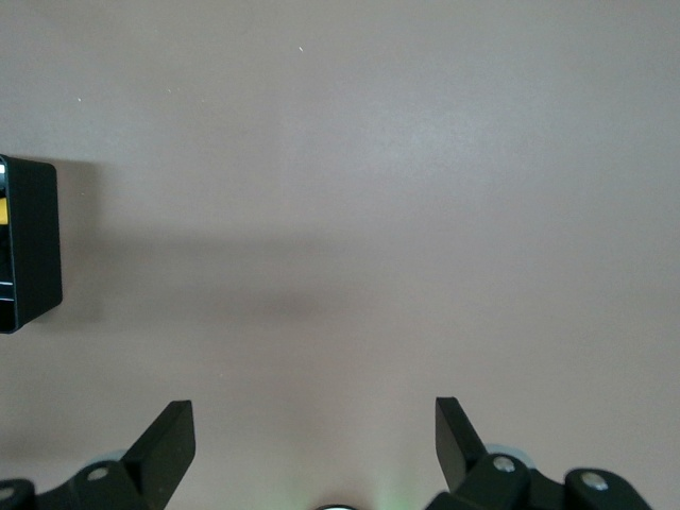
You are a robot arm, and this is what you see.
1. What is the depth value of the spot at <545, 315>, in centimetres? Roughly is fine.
63
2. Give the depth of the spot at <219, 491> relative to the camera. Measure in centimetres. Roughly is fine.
72
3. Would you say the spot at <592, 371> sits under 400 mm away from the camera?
no
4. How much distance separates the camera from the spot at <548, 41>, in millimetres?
558
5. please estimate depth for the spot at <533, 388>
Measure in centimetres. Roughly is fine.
66
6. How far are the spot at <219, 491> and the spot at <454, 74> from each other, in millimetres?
780
